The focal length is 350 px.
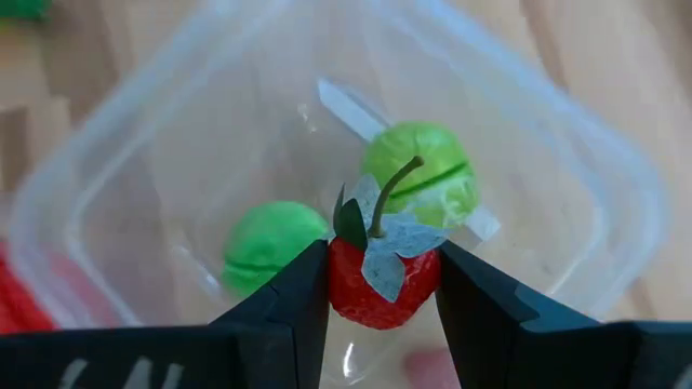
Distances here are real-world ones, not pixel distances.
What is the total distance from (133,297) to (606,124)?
0.877 ft

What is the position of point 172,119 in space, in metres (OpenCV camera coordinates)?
(-0.103, -0.044, 0.199)

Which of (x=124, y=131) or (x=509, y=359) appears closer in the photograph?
(x=509, y=359)

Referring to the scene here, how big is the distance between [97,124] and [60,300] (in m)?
0.10

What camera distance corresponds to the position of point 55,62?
0.685 feet

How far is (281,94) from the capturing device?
0.647ft

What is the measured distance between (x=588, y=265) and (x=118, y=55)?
0.938 feet

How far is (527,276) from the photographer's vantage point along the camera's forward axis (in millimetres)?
175

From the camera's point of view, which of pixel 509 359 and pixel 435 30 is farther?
pixel 435 30

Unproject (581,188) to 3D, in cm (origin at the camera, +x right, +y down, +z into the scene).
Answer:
(11.9, -0.4, 18.0)

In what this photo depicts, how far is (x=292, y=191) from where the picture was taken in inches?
7.41

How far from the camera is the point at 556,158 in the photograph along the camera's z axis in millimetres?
183

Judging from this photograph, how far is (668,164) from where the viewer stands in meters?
0.18

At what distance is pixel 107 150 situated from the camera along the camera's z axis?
0.20 metres

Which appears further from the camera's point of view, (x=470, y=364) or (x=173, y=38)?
(x=173, y=38)

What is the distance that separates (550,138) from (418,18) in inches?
3.90

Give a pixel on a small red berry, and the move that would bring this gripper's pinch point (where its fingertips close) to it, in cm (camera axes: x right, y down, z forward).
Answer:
(378, 285), offset (-0.4, 0.3, -2.5)

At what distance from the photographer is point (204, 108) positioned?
199 millimetres
